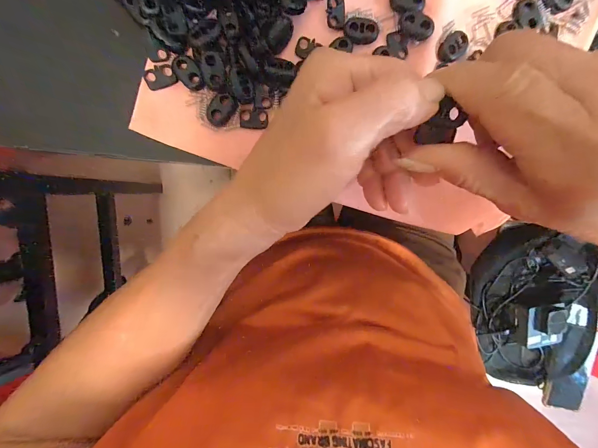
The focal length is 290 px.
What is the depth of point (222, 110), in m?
0.181
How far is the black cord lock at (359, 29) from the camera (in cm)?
18.4
